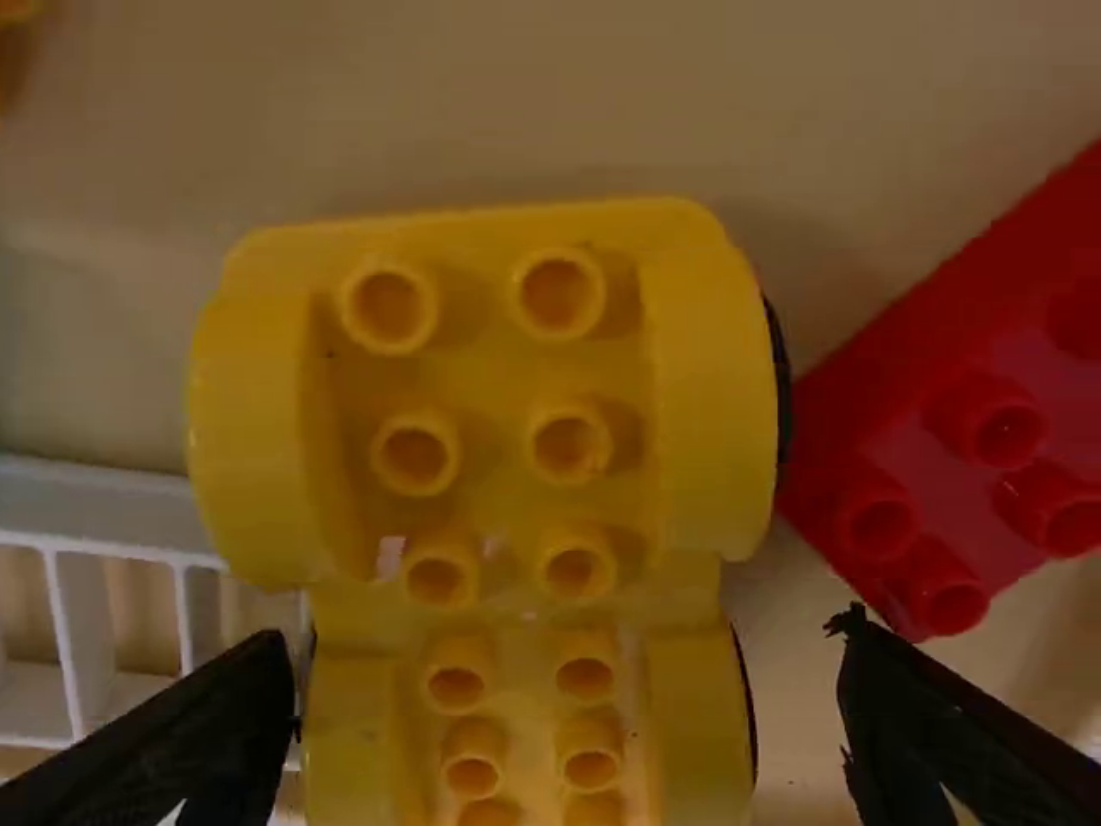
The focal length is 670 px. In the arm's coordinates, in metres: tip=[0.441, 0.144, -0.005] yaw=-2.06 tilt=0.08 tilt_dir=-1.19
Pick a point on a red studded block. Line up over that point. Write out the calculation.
Red studded block: at (979, 422)
Where the gripper would land: (568, 663)
Offset right in the picture ≈ 0.044 m
Offset up in the picture ≈ 0.040 m
Picture right, in the arm's axes = (cos(yaw), sin(yaw)) = (cos(-2.06), sin(-2.06)) = (-0.470, -0.883)
Picture up, in the arm's axes = (-sin(yaw), cos(yaw)) = (0.883, -0.470)
Move = offset right × picture right + offset up × picture up = 0.044 × (-0.470, -0.883) + 0.040 × (0.883, -0.470) = (0.015, -0.058) m
Target = tip + move = (0.441, 0.144) + (0.015, -0.058) = (0.456, 0.086) m
Length of the move = √(0.015² + (-0.058)²) = 0.060 m
Lined up to begin with (within 0.02 m)? 0.060 ≥ 0.02, so no
